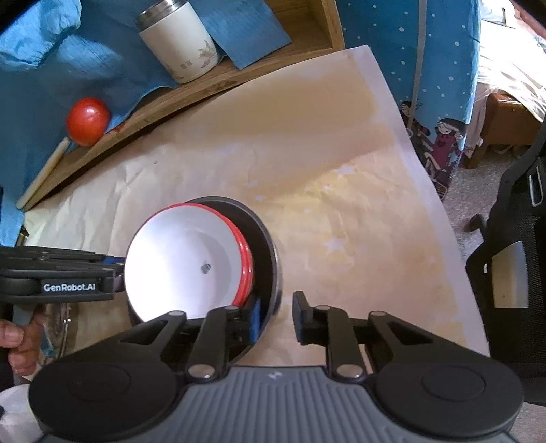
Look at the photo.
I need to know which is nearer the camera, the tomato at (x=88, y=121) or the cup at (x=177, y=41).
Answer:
The cup
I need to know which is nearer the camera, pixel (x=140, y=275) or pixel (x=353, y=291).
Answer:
Pixel (x=140, y=275)
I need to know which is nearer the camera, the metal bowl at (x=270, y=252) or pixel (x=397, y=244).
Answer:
The metal bowl at (x=270, y=252)
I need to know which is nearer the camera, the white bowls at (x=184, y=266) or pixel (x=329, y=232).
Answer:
The white bowls at (x=184, y=266)
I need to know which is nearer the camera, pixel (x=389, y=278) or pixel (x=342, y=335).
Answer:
Pixel (x=342, y=335)
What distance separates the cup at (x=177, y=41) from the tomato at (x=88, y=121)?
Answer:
16.5 cm
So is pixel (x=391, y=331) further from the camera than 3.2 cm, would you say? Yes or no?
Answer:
Yes
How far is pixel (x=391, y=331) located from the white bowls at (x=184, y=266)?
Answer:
12.8 cm
